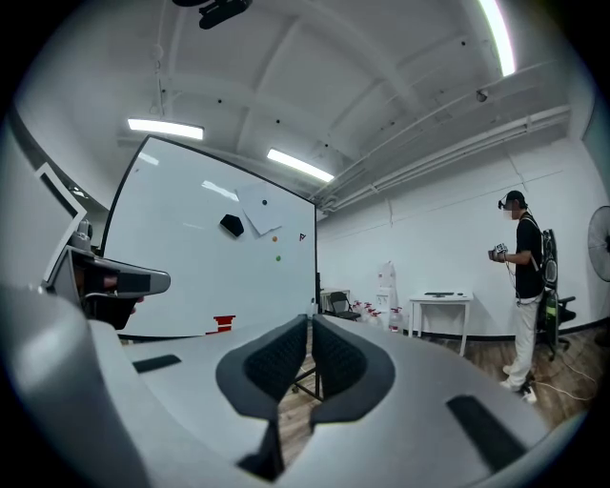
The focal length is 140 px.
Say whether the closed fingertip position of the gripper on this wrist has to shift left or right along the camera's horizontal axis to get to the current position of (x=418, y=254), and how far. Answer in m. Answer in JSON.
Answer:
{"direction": "right", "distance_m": 2.018}

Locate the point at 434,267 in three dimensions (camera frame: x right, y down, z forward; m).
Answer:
(2.154, 0.382, 2.022)

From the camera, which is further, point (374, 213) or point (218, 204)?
point (374, 213)

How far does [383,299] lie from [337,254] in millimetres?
1860

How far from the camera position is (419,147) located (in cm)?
215.6

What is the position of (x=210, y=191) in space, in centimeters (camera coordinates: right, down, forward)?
(-50.6, -27.6, 62.4)

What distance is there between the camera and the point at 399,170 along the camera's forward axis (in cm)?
214.5

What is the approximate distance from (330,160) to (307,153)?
569 mm

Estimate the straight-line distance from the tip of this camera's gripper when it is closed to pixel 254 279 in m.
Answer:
0.71

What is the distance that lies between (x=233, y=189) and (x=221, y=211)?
150mm

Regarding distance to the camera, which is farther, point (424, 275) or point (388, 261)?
point (388, 261)

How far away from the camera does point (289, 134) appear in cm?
248.6

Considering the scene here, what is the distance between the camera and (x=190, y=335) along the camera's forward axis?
0.46m

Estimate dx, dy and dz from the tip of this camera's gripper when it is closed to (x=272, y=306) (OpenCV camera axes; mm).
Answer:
(-212, 305, 685)

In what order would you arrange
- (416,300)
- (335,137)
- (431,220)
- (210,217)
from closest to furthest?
(210,217) → (416,300) → (431,220) → (335,137)

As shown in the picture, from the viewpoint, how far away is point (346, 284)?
3.64m

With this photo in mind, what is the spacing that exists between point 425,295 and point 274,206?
2.50m

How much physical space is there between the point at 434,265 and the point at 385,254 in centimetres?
100.4

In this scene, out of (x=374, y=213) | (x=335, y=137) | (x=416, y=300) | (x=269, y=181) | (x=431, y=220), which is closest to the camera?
(x=269, y=181)

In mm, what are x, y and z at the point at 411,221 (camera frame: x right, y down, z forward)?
(1997, -465, 2472)

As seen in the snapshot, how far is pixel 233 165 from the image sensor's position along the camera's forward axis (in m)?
0.73

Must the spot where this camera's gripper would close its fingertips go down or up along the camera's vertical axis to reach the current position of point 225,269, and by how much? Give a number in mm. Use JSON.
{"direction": "down", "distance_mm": 64}

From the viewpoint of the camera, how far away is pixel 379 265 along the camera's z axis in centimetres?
270.9

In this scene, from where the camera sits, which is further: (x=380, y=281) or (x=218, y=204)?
(x=380, y=281)

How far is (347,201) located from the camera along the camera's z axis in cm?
332.6

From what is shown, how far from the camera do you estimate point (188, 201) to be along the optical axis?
1.781 ft

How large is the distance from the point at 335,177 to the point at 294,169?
1.09m
